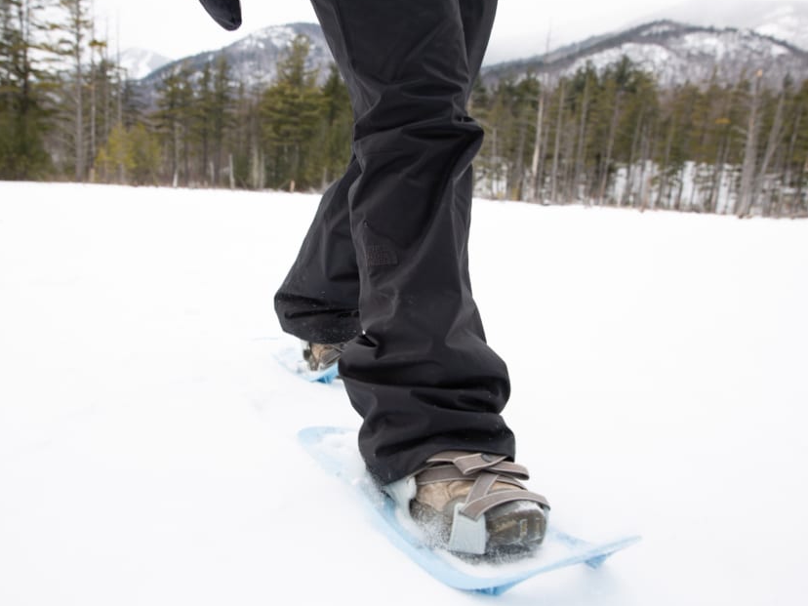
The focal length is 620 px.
Q1. Depth estimate for the blue snowshoe deck @ (439, 559), please. Use centimetres.
A1. 85.2 centimetres

